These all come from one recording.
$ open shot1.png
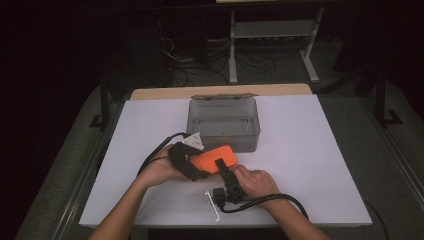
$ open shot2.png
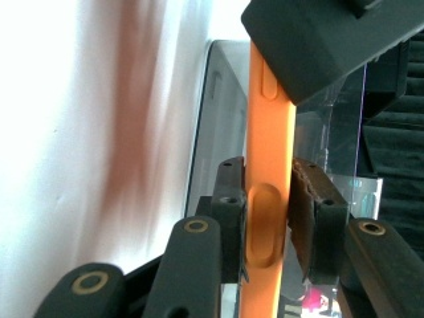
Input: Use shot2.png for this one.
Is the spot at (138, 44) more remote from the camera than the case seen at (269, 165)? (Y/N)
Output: Y
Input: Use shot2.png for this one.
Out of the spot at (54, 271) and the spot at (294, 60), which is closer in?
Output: The spot at (294, 60) is nearer the lens.
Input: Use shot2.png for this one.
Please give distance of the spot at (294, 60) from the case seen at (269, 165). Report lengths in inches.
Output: I get 1.1 in.
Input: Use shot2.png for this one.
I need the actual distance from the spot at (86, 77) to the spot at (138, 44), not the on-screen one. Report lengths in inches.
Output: Approximately 1.3 in.
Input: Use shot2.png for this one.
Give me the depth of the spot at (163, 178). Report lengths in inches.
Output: It's roughly 6.0 in from the lens.
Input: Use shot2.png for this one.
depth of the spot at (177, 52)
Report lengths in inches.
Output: Roughly 6.0 in.
